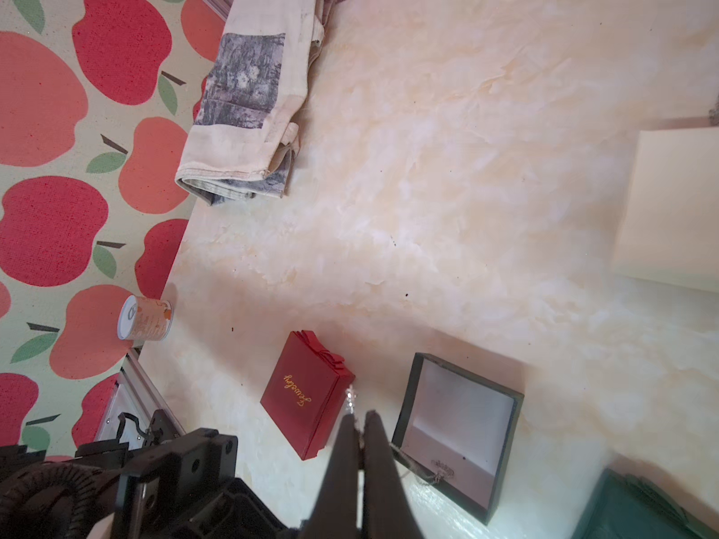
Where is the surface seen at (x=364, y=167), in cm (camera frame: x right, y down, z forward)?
(0.7, -12.1, 37.9)

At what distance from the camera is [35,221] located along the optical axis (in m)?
0.503

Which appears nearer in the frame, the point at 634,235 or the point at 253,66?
the point at 634,235

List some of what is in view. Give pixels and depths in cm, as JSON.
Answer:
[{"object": "red jewelry box", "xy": [304, 391], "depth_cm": 31.1}, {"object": "small tin", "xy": [146, 316], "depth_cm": 54.3}]

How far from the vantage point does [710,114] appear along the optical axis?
0.207 meters

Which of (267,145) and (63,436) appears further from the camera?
(63,436)

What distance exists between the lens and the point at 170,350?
556 mm

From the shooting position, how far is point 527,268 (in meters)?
0.250

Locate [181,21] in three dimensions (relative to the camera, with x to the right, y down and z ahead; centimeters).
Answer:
(-35.9, -46.5, 58.9)

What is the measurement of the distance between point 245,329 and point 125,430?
31.1 cm

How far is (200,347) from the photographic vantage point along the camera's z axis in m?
0.503

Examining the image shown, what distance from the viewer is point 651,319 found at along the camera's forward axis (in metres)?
0.202

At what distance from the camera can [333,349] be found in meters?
0.344

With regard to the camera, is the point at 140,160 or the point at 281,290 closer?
the point at 281,290

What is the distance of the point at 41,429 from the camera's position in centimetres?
57.9

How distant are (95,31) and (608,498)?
84.6 cm

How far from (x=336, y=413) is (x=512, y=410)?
6.90 inches

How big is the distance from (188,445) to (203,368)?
358 millimetres
